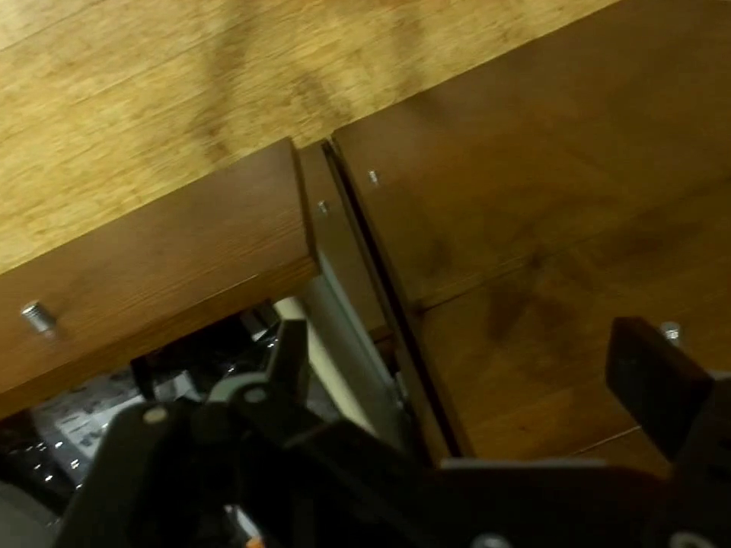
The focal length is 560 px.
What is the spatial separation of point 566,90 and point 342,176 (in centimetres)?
39.6

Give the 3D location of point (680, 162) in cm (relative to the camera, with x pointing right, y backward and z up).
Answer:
(34.6, -62.4, 12.3)

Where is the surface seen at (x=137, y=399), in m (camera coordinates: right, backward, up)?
(-0.170, -0.412, -0.093)

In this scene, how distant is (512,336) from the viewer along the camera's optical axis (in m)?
0.500

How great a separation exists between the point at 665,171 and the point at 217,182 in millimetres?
482

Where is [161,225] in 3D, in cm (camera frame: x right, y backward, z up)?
(-14.7, -40.1, 3.5)

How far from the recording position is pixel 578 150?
0.734 metres

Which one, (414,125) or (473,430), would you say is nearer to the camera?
(473,430)

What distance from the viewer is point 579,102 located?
0.858 meters

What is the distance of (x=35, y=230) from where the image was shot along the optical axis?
4.016 ft

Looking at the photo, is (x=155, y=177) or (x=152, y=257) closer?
(x=152, y=257)

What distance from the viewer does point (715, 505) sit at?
7.7 cm

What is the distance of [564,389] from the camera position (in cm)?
43.5

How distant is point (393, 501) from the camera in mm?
79

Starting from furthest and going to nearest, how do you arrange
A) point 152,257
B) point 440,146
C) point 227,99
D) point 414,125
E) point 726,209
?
point 227,99 > point 414,125 > point 440,146 > point 726,209 > point 152,257

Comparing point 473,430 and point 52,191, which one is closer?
point 473,430

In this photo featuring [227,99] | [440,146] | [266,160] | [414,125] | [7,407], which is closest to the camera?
[7,407]

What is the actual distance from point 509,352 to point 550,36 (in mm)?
942

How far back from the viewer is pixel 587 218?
1.977 ft

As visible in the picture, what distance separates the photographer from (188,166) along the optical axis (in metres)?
1.212

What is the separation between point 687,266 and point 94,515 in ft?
1.711

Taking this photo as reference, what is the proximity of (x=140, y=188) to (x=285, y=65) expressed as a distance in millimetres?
415

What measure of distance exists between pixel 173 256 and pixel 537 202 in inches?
18.08
